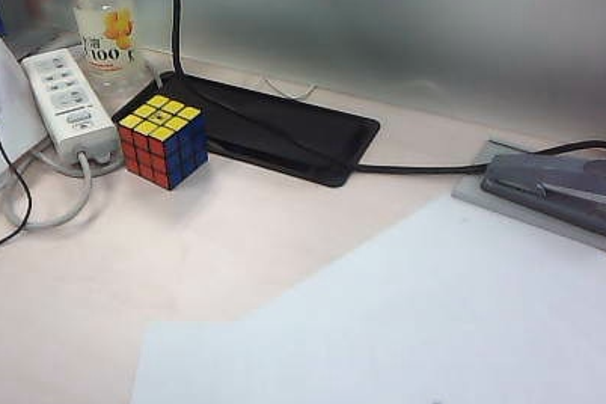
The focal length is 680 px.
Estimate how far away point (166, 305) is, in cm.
53.0
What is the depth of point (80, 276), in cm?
56.1
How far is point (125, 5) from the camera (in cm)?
72.0
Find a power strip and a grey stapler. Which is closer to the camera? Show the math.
Power strip: pixel (77, 121), depth ≈ 66.2 cm
Grey stapler: pixel (596, 196), depth ≈ 54.1 cm
Comparison: 54.1 < 66.2
Closer: grey stapler
